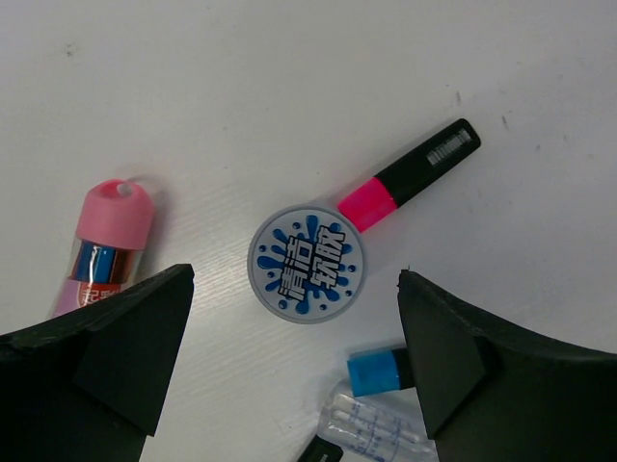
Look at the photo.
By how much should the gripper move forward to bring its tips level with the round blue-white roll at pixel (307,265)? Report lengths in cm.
3.2cm
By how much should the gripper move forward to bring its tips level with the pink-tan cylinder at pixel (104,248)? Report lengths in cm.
5.8cm
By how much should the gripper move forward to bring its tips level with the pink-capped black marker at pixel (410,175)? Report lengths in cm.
10.7cm
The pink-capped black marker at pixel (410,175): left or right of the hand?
Right
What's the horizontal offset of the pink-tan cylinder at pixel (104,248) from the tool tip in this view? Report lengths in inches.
4.8in to the left
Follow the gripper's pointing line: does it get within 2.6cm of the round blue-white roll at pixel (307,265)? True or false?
False
